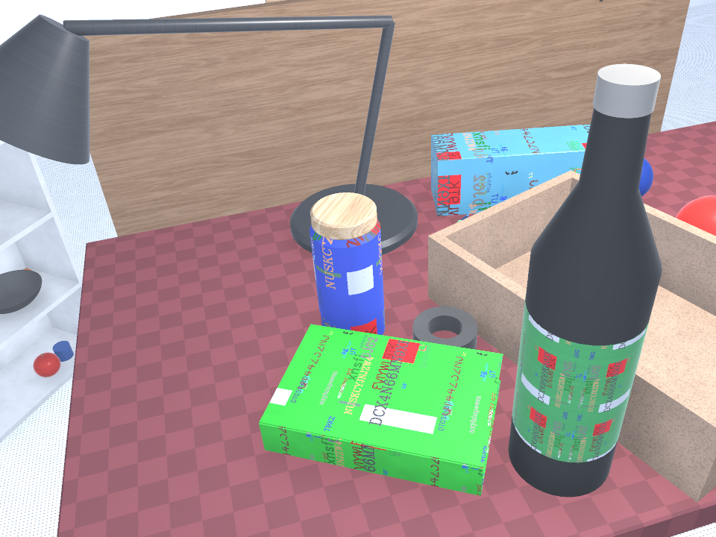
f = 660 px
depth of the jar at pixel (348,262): 55.4 centimetres
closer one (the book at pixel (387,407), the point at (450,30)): the book at pixel (387,407)
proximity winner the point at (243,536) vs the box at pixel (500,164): the point at (243,536)
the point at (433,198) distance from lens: 82.7 centimetres
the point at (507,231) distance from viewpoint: 68.3 centimetres
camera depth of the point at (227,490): 50.4 centimetres
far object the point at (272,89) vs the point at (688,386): the point at (272,89)
